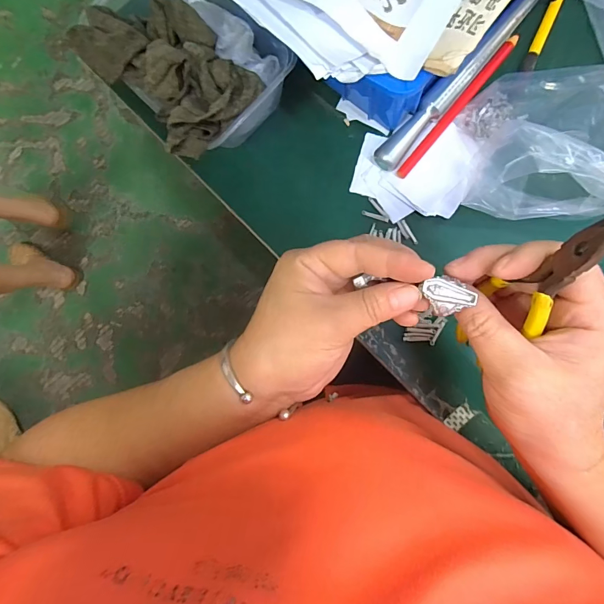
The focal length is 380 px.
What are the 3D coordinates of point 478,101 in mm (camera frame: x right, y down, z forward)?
(151, -172, 303)

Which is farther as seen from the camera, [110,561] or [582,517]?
[582,517]

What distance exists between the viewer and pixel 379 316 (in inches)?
7.94

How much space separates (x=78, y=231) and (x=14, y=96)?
0.486 meters

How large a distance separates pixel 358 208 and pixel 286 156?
0.081 meters

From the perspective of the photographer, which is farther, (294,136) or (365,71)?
(294,136)

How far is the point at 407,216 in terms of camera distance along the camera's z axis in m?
0.314

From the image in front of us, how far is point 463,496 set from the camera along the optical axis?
20.2cm

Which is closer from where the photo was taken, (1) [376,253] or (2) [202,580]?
(2) [202,580]

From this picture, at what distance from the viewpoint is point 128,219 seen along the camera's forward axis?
3.758 feet

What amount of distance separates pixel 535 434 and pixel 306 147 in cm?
27.3

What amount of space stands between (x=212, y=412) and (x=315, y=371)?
0.208ft

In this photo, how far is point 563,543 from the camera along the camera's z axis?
19.5 centimetres

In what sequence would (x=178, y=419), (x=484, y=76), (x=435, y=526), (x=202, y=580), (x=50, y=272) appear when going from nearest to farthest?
1. (x=202, y=580)
2. (x=435, y=526)
3. (x=178, y=419)
4. (x=484, y=76)
5. (x=50, y=272)

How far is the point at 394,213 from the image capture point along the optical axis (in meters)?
0.316

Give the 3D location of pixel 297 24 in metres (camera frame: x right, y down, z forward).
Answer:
(-0.002, -0.175, 0.223)

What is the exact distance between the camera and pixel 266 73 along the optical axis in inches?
11.53

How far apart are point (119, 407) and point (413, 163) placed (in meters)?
0.285

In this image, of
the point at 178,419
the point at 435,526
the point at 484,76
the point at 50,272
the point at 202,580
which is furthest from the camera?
the point at 50,272

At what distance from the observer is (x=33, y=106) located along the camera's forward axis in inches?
46.12

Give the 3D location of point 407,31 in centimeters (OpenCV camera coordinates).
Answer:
(7.0, -17.9, 23.2)

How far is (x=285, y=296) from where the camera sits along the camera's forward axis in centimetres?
20.2
